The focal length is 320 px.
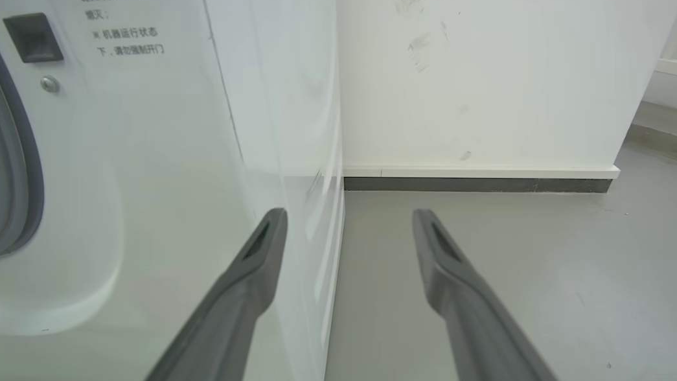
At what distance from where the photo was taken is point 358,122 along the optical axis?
0.78 metres

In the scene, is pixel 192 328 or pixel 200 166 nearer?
pixel 192 328

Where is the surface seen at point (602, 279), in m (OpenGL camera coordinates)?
(0.511, -0.172, -0.587)

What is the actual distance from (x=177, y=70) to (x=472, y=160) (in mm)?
777

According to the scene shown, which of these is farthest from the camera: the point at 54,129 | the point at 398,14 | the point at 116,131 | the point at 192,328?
the point at 398,14

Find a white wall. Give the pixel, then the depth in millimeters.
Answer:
(482, 67), 686 millimeters

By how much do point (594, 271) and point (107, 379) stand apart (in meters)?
0.81

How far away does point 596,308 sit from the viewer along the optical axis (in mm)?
533

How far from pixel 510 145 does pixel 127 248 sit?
2.637 ft

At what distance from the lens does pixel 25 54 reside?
15.7 centimetres

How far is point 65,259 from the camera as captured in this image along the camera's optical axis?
9.89 inches

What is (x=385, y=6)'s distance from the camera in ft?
2.13

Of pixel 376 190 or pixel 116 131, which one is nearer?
pixel 116 131

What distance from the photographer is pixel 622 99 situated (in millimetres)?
688

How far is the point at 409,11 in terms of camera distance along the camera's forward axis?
0.65 meters

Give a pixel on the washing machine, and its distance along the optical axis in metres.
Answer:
(146,183), 0.171 metres

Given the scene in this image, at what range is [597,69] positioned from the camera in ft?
2.17

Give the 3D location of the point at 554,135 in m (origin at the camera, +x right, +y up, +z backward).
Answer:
(0.514, 0.132, -0.744)

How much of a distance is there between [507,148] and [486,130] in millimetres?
76
